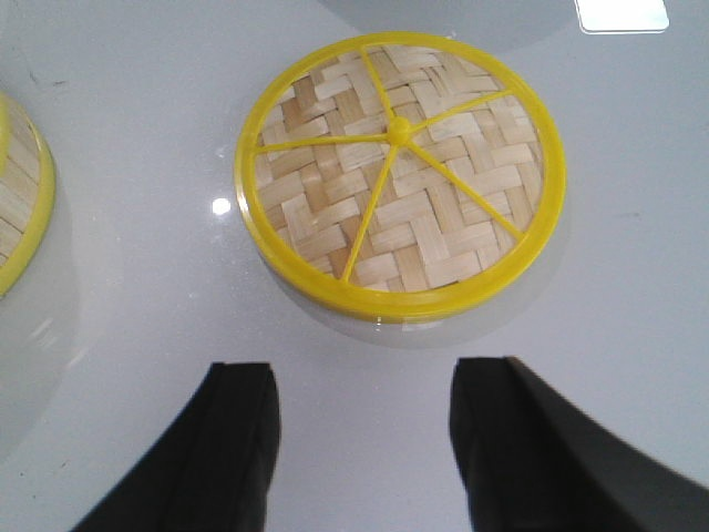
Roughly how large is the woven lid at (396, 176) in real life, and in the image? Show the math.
Actual size ≈ 21.5 cm
Edges: (236, 176), (563, 176)
Apparent size = 563 − 236 = 327 px
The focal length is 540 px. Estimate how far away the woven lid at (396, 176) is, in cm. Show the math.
Depth = focal length × actual size / apparent size = 540 × 21.5 / 327 = 35.5 cm
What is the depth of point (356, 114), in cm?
36.2
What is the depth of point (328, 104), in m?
0.37
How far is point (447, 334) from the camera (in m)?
0.34
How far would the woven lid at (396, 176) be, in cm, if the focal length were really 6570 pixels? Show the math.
Depth = focal length × actual size / apparent size = 6570 × 21.5 / 327 = 432.0 cm
